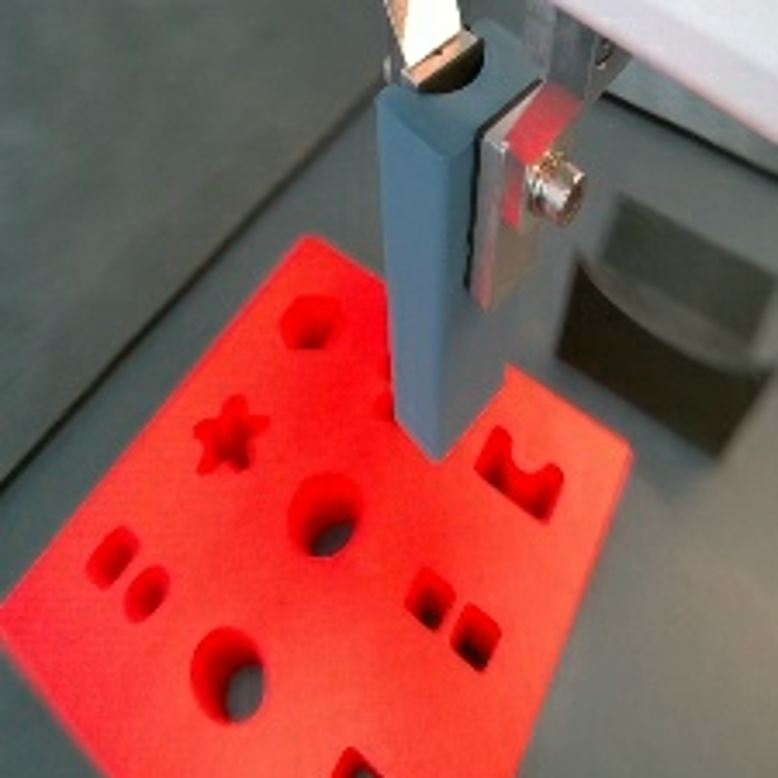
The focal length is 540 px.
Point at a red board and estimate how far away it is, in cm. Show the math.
Location: (420, 648)
Edge pixels: (128, 454), (529, 717)
Apparent span = sqrt((529 - 128)**2 + (717 - 454)**2) = 480 px
Actual span ~ 22.5 cm
Depth = focal length * actual span / apparent span = 540 * 22.5 / 480 = 25.3 cm
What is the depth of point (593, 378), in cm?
36.9
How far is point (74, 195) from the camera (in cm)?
35.5
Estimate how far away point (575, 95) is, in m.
0.102
